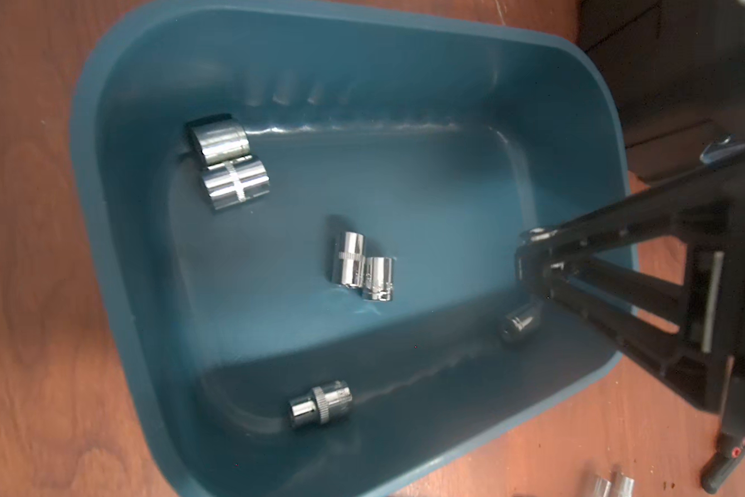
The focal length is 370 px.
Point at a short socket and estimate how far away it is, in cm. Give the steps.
Position in the image: (378, 265)
Edges: (376, 300), (378, 257)
Span in pixels = √((378 − 376)² + (300 − 257)²) = 43 px
Physical span ≈ 2.1 cm
Depth = focal length × physical span ÷ span in pixels = 370 × 2.1 ÷ 43 = 18.1 cm
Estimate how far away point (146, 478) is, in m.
0.160
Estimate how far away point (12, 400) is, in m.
0.139
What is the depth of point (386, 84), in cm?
17.9
